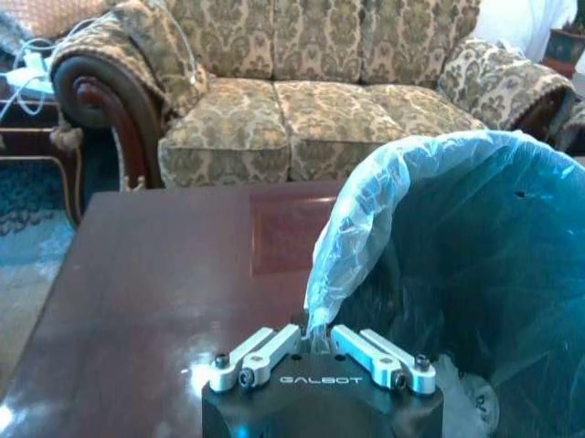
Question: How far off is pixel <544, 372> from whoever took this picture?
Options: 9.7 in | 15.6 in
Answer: 9.7 in

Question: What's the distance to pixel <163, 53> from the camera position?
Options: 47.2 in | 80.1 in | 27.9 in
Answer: 47.2 in

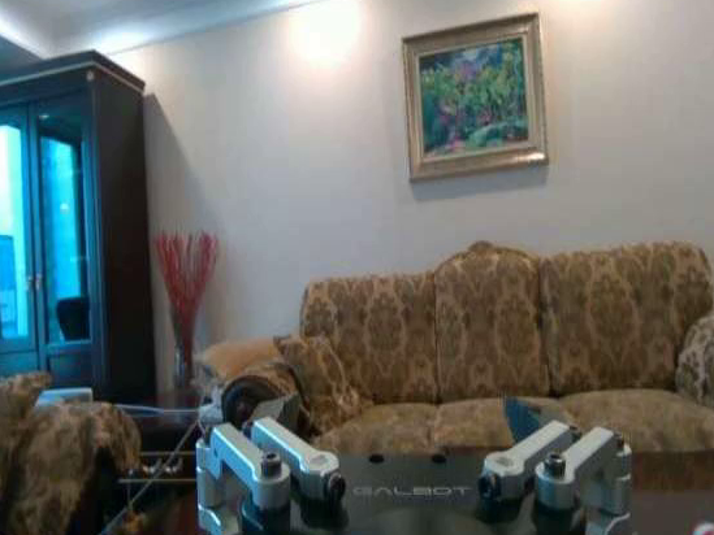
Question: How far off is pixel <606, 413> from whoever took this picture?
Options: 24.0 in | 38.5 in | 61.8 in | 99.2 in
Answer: 61.8 in

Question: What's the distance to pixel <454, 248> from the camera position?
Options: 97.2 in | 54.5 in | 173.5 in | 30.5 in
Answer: 97.2 in

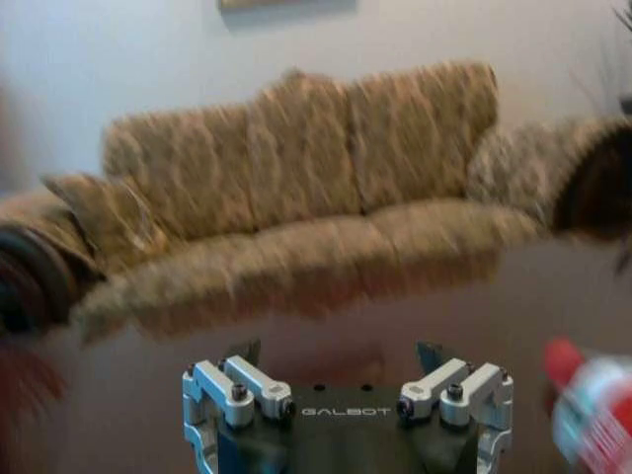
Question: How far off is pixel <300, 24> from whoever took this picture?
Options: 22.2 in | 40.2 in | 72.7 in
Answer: 72.7 in

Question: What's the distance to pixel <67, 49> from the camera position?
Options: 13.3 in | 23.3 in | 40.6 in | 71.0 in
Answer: 71.0 in

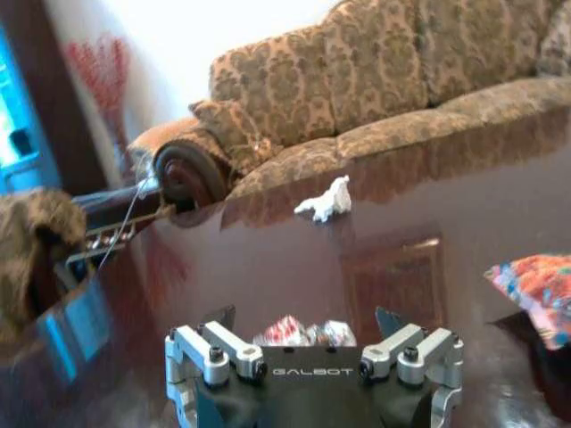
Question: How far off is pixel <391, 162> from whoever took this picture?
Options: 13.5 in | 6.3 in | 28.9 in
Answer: 28.9 in

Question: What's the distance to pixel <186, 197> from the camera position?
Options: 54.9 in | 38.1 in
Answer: 54.9 in

